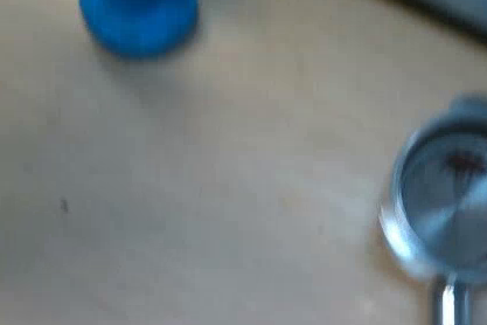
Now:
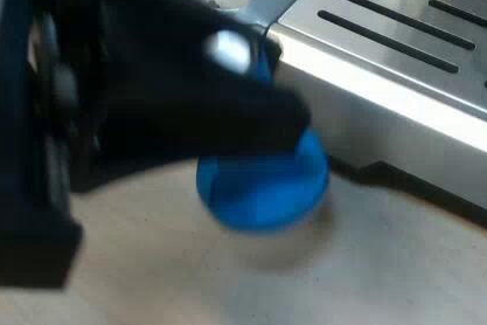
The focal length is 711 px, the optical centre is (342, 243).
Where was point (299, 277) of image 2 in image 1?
[192, 58]
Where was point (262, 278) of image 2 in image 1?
[157, 61]
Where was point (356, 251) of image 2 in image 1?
[244, 31]
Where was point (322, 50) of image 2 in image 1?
out of view
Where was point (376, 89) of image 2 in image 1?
out of view
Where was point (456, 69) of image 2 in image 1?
out of view
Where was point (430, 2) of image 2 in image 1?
out of view
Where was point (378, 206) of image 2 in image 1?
out of view
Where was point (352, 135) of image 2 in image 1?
out of view
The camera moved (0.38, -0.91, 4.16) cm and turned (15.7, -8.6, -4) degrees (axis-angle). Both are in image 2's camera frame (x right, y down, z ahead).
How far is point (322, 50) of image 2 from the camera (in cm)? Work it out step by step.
In image 1: out of view, so can't triangulate
Depth by eye ≈ 29.6 cm
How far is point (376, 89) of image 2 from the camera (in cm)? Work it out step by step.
In image 1: out of view, so can't triangulate
Depth by eye ≈ 28.8 cm
